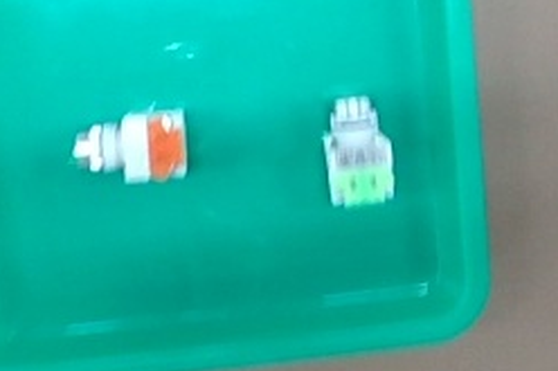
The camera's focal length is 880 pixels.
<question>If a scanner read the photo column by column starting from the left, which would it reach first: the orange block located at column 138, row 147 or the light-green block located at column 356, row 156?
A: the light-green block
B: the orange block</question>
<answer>B: the orange block</answer>
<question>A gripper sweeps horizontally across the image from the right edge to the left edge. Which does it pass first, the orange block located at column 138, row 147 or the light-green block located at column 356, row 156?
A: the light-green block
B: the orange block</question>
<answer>A: the light-green block</answer>
